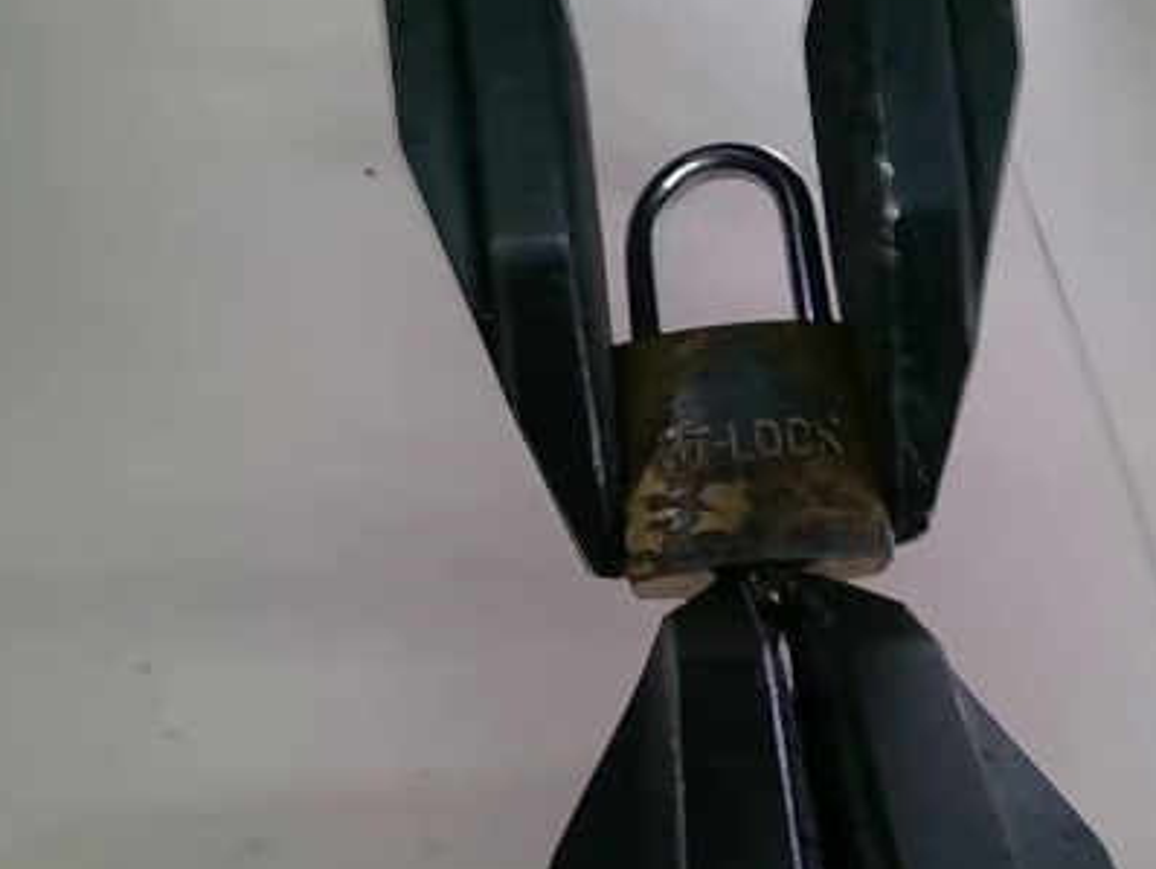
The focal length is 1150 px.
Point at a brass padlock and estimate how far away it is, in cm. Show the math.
Pixel: (750, 466)
Opposite edges: (620, 380), (851, 354)
Size in pixels = √((851 - 620)² + (380 - 354)²) = 232 px
Actual size ≈ 2.0 cm
Distance = focal length × actual size / size in pixels = 1150 × 2.0 / 232 = 9.9 cm
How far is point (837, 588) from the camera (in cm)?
8.4
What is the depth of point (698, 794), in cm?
6.7
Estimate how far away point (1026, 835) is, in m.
0.064
